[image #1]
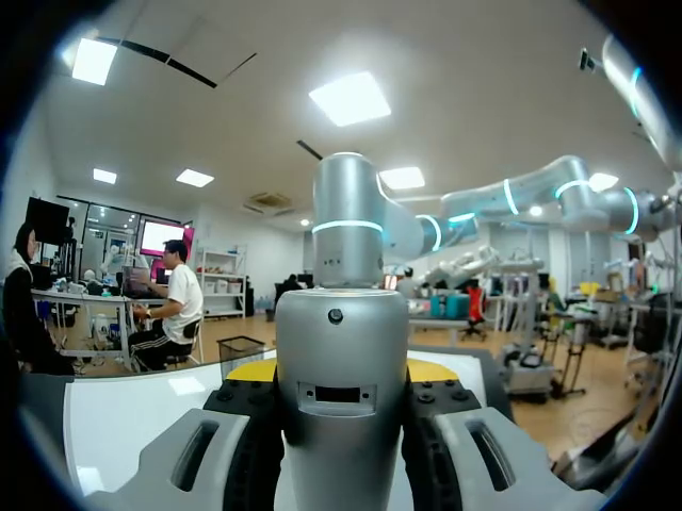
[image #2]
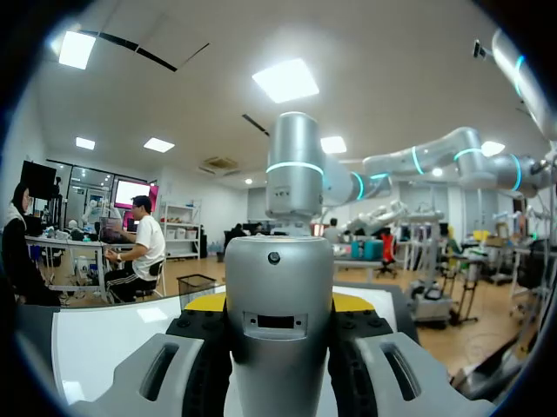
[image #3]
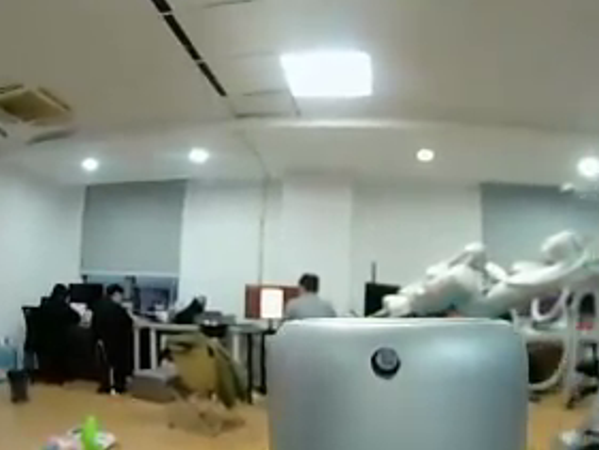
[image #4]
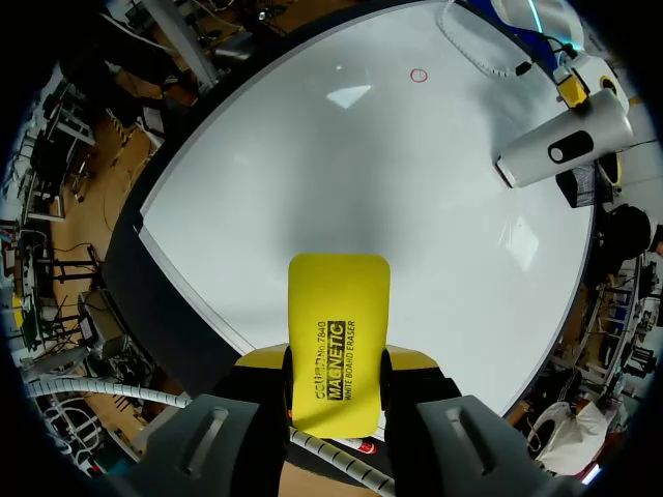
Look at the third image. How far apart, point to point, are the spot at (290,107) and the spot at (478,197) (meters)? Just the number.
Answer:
2.27
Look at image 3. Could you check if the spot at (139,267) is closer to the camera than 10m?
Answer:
yep
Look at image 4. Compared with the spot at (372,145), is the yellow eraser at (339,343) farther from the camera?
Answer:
nope
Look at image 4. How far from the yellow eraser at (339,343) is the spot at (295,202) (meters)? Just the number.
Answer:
0.14
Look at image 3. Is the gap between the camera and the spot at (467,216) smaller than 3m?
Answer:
nope
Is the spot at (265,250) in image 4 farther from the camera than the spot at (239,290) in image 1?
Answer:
nope
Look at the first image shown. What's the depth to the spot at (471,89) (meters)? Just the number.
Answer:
1.32
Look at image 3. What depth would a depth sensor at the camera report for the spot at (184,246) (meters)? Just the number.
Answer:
5.06
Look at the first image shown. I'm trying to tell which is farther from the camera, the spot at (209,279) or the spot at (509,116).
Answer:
spot at (209,279)
